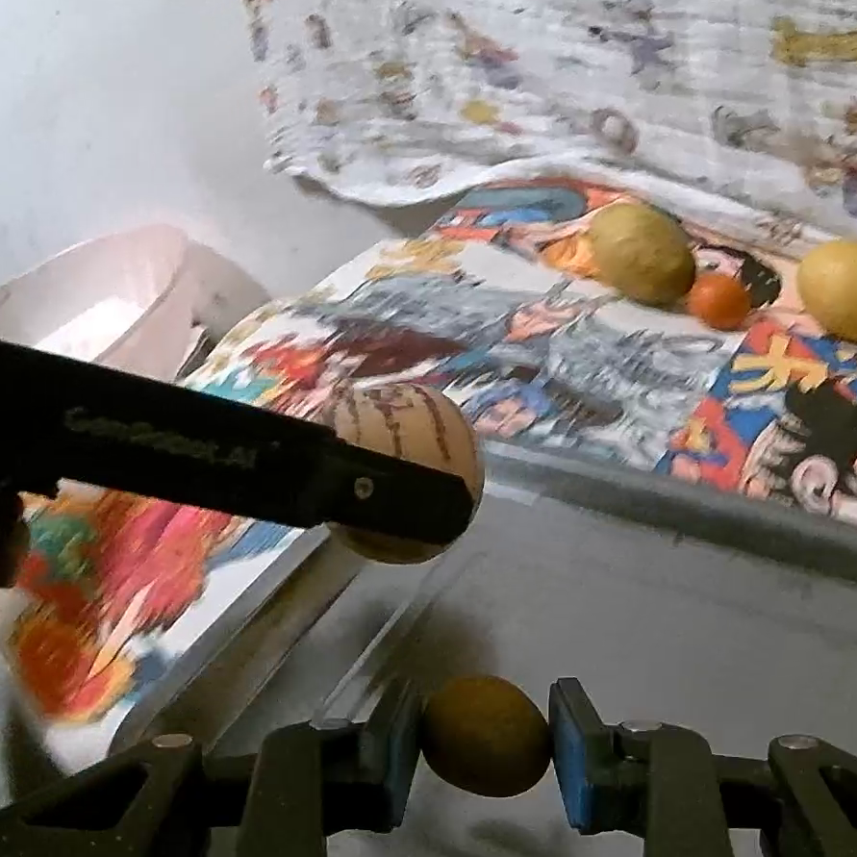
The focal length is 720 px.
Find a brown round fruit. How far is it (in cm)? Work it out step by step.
Location: (485, 740)
Opposite edges: (485, 675), (485, 795)
Size in pixels = 795 - 675 = 120 px
True size ≈ 2.2 cm
Distance from the camera = focal length · true size / size in pixels = 720 · 2.2 / 120 = 13.2 cm
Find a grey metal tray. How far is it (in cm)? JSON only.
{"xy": [746, 622], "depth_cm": 22.5}
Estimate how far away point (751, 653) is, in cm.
21.6
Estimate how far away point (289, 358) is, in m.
0.36
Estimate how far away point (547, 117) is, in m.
0.48
